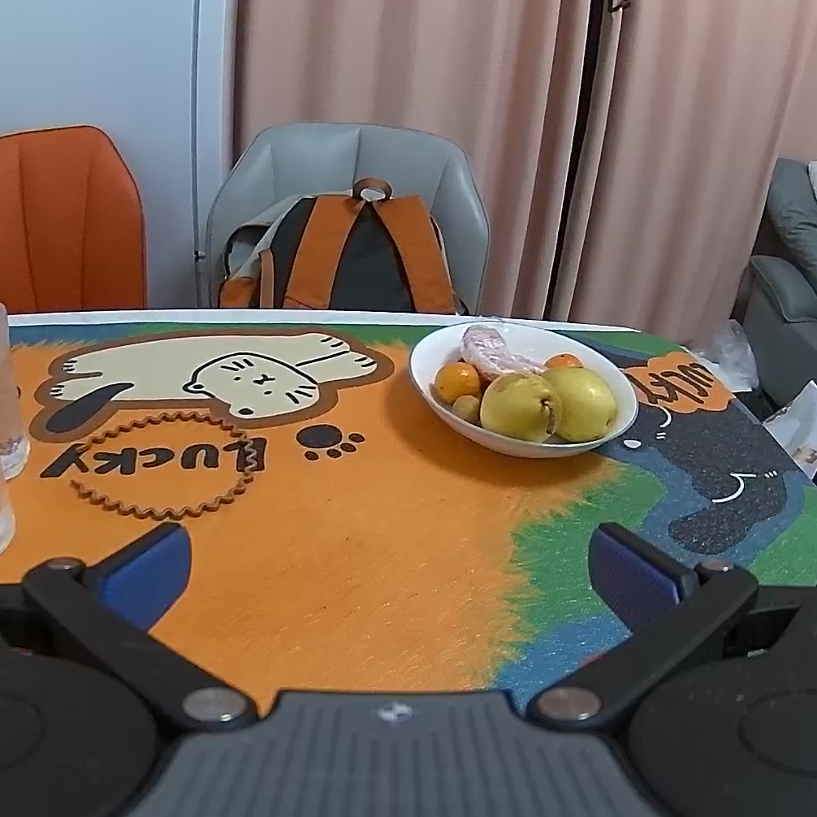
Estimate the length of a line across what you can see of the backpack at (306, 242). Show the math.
Real span ~ 35.0 cm
Edges: (228, 240), (443, 246)
Span in the image = sqrt((443 - 228)**2 + (246 - 240)**2) = 215 px
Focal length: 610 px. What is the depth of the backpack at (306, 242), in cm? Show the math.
Distance from the camera = focal length * real span / span in the image = 610 * 35.0 / 215 = 99.3 cm
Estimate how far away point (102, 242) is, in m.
1.043
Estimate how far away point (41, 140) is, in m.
0.979
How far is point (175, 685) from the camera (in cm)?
6.2
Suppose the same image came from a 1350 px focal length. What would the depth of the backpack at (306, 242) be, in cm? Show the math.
Distance from the camera = focal length * real span / span in the image = 1350 * 35.0 / 215 = 219.8 cm
